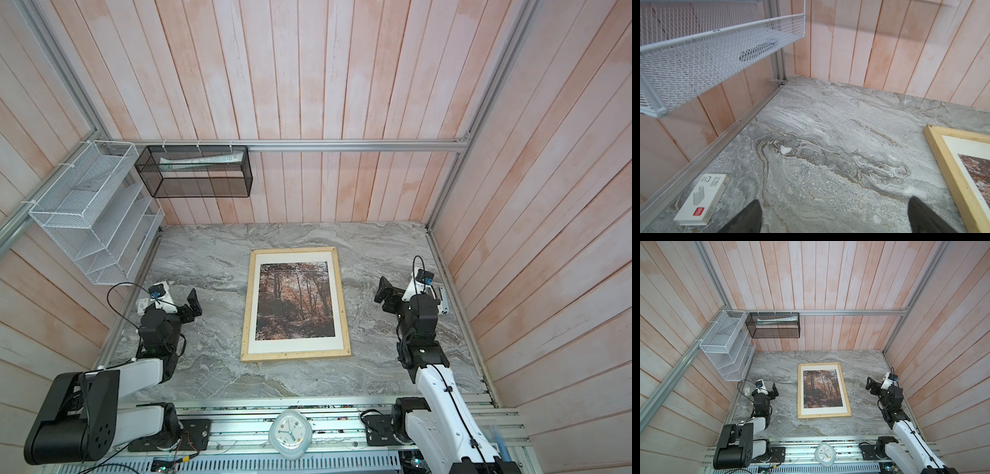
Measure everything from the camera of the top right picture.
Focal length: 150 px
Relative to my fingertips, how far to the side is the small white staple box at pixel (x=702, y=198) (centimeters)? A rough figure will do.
left by 16 cm

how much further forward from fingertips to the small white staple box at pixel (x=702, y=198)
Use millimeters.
66 mm

